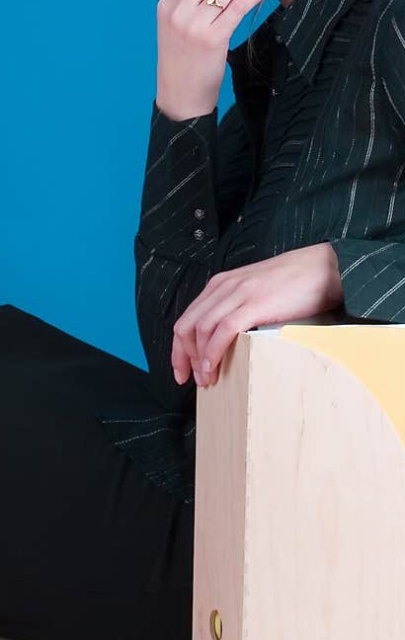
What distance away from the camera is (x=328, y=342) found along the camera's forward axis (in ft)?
3.62

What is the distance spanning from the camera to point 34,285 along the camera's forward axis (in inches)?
97.0

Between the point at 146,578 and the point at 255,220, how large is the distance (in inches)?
13.6

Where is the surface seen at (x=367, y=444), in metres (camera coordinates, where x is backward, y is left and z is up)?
(-1.12, -0.13, -0.09)

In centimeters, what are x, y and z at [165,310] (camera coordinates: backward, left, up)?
(-140, 4, 1)

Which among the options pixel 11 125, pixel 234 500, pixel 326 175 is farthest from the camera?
pixel 11 125

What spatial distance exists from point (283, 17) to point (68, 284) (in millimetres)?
1146

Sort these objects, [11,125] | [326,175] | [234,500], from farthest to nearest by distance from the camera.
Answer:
[11,125]
[326,175]
[234,500]

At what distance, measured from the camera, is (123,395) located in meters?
1.46

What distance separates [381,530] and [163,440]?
0.95 feet

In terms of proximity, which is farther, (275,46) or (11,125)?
(11,125)

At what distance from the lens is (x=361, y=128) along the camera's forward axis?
1.28m

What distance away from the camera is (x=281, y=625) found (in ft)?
3.62

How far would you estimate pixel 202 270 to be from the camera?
1384 mm

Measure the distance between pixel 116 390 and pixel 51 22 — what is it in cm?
112

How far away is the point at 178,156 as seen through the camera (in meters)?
1.38

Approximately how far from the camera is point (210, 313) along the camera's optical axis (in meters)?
1.12

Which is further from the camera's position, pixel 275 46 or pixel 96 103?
pixel 96 103

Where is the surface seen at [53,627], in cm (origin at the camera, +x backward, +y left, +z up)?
(-138, 14, -29)

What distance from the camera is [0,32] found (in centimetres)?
241

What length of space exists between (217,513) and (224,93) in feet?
5.22

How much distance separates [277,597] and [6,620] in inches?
16.2

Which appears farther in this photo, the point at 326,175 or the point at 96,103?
the point at 96,103
